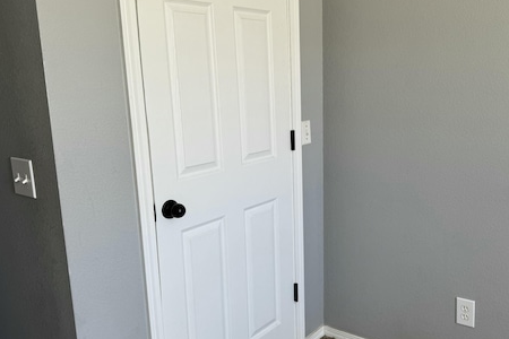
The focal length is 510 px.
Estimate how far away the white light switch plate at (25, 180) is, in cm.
155.5
